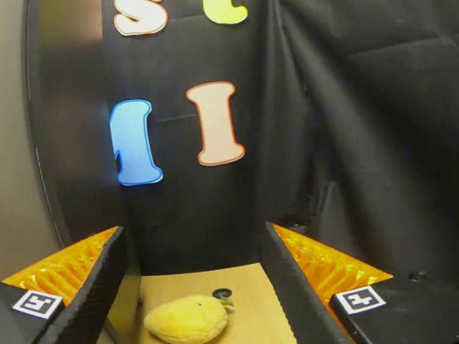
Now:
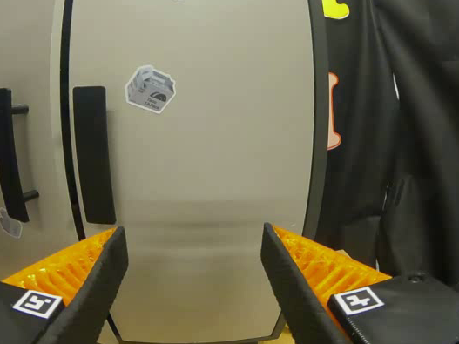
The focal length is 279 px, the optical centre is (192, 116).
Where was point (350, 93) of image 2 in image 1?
[254, 100]
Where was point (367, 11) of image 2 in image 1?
[273, 10]
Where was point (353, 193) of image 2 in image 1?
[271, 204]
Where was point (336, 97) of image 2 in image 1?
[234, 106]
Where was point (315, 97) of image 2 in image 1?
[30, 134]
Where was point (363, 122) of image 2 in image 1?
[272, 128]
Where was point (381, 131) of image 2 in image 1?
[293, 137]
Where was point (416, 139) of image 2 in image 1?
[331, 143]
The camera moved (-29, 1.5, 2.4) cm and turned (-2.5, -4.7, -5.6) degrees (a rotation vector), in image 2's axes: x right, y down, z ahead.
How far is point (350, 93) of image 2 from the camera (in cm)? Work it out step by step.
Match in image 1: (254, 100)
Lens distortion: too large to triangulate
Estimated depth ≈ 93.6 cm
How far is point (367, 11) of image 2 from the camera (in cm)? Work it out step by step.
Match in image 1: (273, 10)
Lens distortion: too large to triangulate
Estimated depth ≈ 92.2 cm
